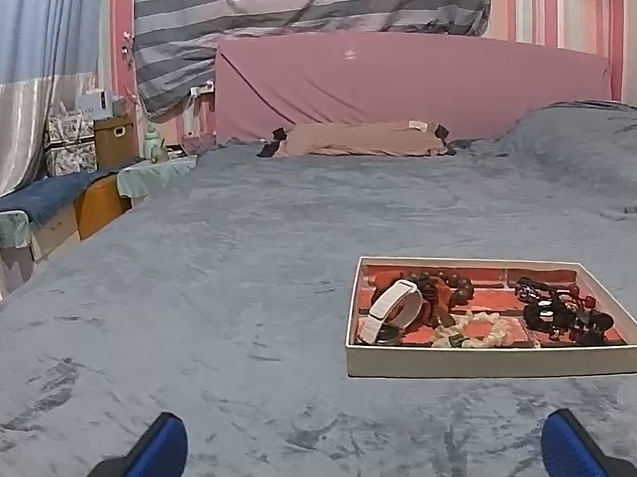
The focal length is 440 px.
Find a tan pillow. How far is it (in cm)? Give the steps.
Position in the image: (361, 139)
Opposite edges: (288, 138), (439, 138)
Apparent size = 439 - 288 = 151 px
Physical size ≈ 65.8 cm
Depth = focal length × physical size / apparent size = 440 × 65.8 / 151 = 191.7 cm
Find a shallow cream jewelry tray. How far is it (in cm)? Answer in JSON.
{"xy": [496, 364], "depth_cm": 40.5}
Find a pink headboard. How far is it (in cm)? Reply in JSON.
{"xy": [411, 85], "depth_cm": 189.8}
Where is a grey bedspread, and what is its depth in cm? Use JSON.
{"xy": [247, 317], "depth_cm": 52.8}
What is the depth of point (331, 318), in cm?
52.3
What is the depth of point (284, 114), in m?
1.939
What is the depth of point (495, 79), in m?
1.873
